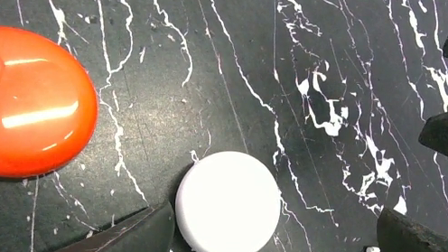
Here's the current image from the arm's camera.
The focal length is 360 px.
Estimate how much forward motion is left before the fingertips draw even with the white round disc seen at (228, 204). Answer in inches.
0.3 in in the pointing direction.
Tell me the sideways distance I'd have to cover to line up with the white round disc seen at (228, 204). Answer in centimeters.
Roughly 2.0 cm to the left.
